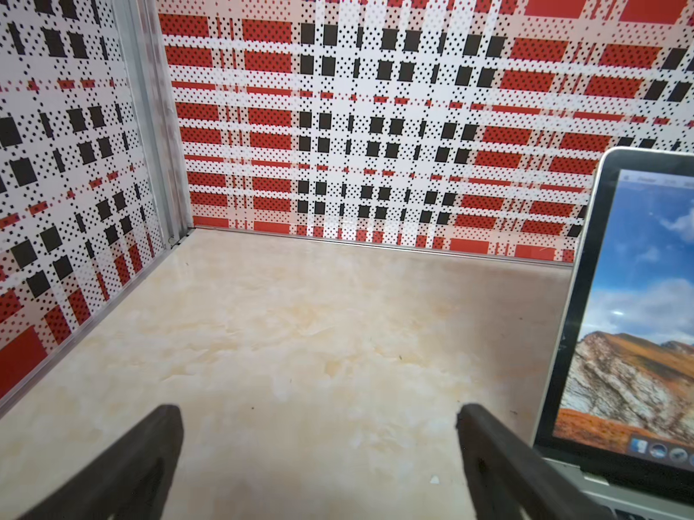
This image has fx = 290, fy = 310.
Q: Depth of the laptop from the viewer (m)? Return JSON.
A: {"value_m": 0.193}
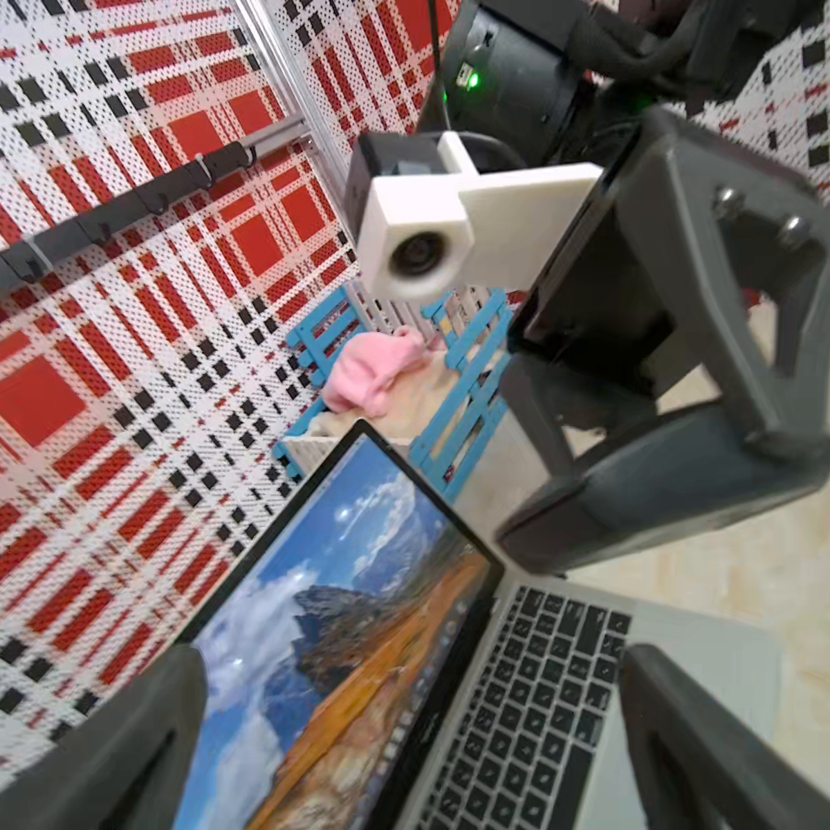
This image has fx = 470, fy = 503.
Q: Depth of the laptop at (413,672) from the viewer (m)? Return JSON.
A: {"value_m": 0.383}
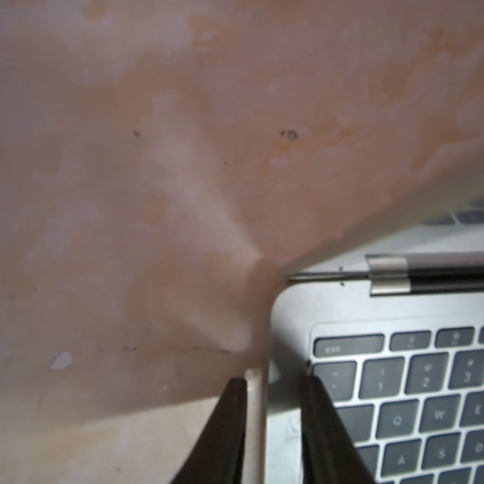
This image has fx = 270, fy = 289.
Q: Depth of the laptop from the viewer (m)? Return JSON.
A: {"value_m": 0.101}
